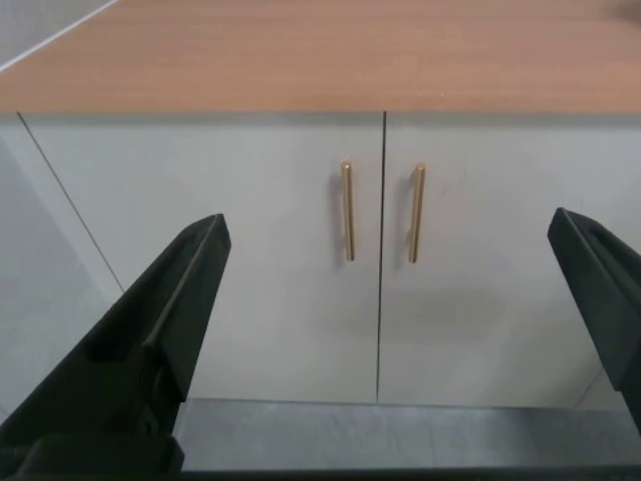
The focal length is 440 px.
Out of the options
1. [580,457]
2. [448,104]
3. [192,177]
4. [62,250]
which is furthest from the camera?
[580,457]

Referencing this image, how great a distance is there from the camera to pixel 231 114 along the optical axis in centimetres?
43.9

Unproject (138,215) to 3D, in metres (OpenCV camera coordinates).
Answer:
(-0.218, -0.030, 0.546)

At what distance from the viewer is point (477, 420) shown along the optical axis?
89.9 centimetres

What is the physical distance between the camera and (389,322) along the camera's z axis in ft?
2.164

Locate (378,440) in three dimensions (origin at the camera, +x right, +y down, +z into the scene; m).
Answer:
(0.121, 0.414, 0.892)

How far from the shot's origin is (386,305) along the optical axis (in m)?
0.627

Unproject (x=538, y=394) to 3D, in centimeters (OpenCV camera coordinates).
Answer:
(41.0, 29.0, 78.2)

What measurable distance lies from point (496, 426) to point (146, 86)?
0.885 meters

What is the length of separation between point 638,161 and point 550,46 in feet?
0.525

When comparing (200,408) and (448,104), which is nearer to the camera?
(448,104)

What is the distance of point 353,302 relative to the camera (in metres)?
0.631

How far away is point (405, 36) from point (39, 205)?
1.596 feet

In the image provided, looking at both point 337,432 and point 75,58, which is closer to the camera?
point 75,58

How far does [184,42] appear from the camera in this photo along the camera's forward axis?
1.628 ft

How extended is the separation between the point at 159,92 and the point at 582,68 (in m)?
0.415

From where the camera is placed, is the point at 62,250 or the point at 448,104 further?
the point at 62,250

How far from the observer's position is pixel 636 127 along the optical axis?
400 mm

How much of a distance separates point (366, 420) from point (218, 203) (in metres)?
0.624

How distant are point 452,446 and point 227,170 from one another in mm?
729

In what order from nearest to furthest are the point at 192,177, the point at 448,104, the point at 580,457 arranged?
the point at 448,104, the point at 192,177, the point at 580,457

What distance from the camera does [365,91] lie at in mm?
409

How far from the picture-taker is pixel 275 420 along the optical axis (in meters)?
0.942
